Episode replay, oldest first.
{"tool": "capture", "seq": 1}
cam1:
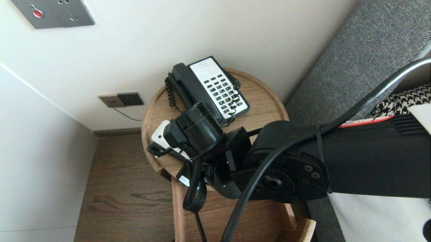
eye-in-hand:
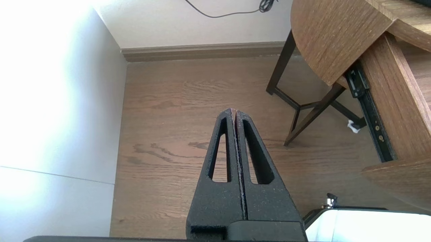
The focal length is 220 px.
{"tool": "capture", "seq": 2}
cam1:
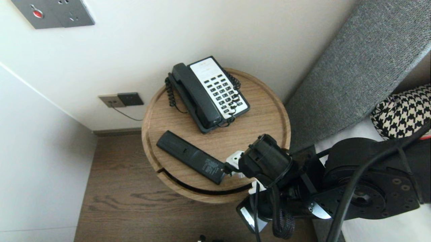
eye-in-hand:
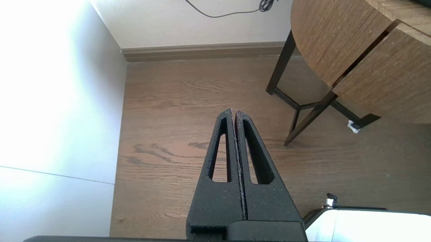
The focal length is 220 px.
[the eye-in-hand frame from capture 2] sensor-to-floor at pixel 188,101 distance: 848 millimeters
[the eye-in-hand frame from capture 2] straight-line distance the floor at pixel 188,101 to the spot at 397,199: 795 millimeters
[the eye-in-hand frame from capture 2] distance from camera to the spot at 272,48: 875 millimeters
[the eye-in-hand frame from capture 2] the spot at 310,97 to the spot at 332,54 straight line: 547 millimeters
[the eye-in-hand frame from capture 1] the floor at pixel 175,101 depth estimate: 848 millimeters
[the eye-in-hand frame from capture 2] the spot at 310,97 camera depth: 859 millimeters
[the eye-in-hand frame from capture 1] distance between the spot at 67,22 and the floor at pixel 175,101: 407 millimeters
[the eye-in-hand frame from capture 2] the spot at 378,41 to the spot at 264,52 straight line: 621 millimeters
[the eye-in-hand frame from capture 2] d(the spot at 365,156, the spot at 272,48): 525 millimeters
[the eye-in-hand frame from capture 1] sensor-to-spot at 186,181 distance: 745 millimeters
